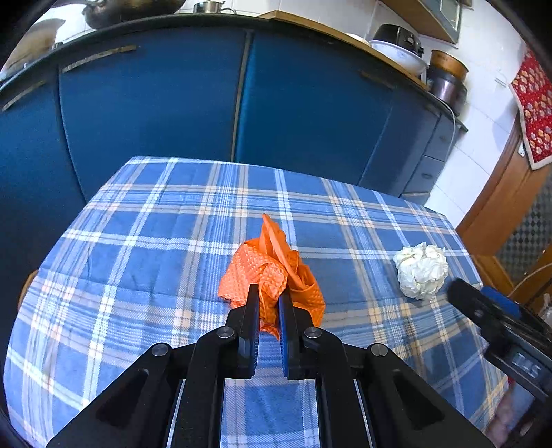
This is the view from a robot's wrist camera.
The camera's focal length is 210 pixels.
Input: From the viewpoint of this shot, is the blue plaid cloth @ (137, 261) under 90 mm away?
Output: no
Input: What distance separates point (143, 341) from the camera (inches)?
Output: around 4.4 in
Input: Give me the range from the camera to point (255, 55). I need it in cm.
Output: around 29.7 cm
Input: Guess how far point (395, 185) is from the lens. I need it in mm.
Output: around 829 mm
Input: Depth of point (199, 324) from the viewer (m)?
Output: around 0.131 m
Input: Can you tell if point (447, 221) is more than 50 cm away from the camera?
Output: no
